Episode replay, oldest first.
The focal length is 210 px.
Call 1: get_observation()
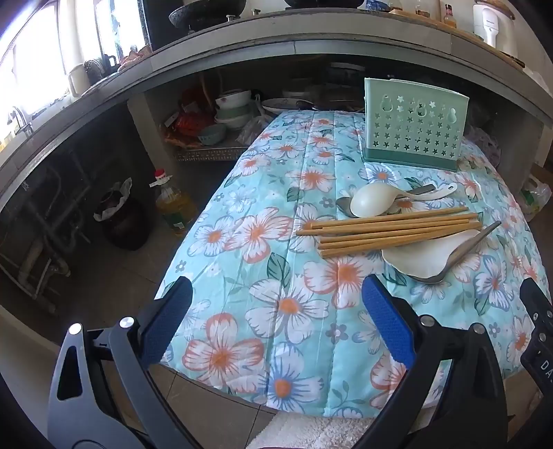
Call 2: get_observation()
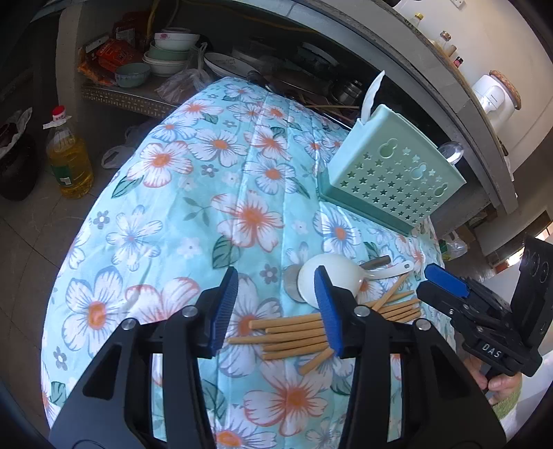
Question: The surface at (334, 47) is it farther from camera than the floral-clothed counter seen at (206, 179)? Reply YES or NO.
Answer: YES

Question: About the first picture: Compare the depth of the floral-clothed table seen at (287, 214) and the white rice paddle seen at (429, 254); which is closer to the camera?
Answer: the white rice paddle

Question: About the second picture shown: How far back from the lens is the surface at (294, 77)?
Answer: 527 mm

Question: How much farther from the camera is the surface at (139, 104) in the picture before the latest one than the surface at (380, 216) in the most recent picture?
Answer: 314 mm

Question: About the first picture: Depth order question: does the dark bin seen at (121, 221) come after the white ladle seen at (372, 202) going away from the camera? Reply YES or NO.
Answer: YES

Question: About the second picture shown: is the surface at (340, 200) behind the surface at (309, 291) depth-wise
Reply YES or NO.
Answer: YES

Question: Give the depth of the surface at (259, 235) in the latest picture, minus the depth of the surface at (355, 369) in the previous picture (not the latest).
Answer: 65 mm

